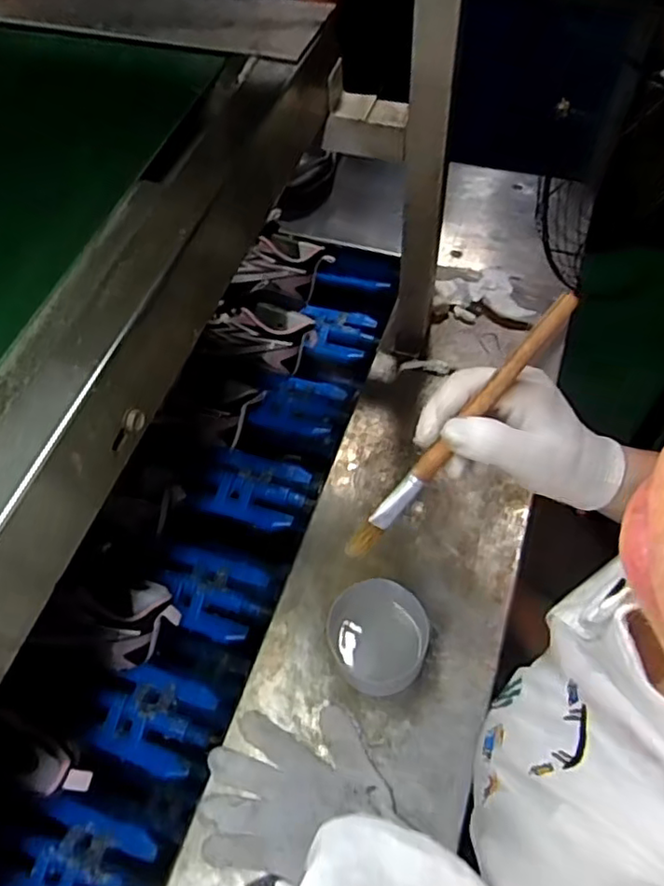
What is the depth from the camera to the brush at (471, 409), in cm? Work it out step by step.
Edge pixels: (576, 296), (350, 555)
Real span across the line of sight ≈ 19.4 cm
Span in the image = sqrt((576 - 350)^2 + (555 - 296)^2) = 344 px
Focal length ≈ 620 px
Depth = focal length * real span / span in the image = 620 * 19.4 / 344 = 35.0 cm
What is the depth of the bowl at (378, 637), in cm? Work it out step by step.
Edge pixels: (378, 578), (378, 697)
Real span across the line of sight ≈ 12.1 cm
Span in the image = 697 - 578 = 119 px
Depth = focal length * real span / span in the image = 620 * 12.1 / 119 = 63.0 cm
